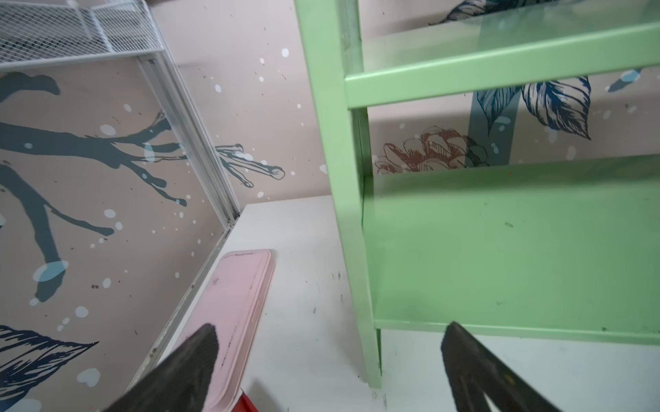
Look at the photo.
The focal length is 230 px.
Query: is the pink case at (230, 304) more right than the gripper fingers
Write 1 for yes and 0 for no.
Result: 0
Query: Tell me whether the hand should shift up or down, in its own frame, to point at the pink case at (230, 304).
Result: down
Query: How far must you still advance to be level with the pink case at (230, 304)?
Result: 159 millimetres
